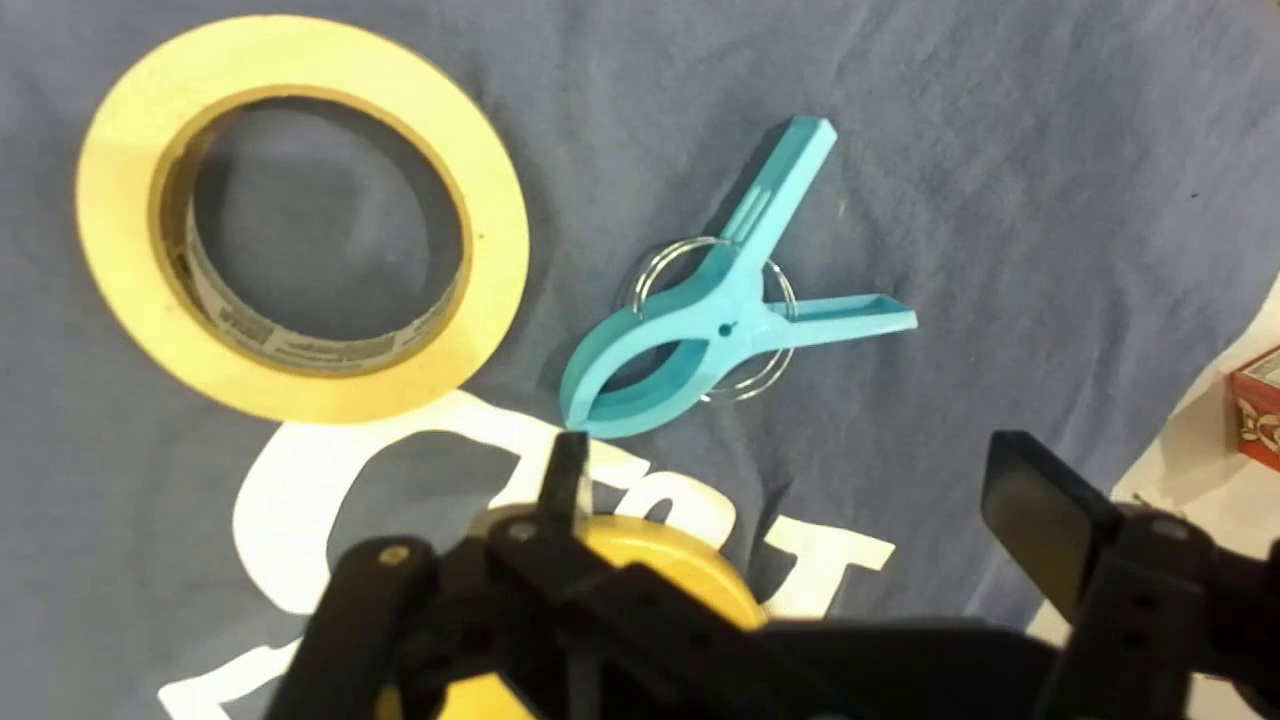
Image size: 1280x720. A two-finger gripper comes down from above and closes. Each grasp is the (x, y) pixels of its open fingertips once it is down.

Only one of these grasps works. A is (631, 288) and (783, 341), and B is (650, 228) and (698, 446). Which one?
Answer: B

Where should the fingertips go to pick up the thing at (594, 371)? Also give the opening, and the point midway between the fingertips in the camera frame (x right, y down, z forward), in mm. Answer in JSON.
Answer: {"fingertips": [[670, 243], [746, 381]], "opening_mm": 60, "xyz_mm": [24, -16, 252]}

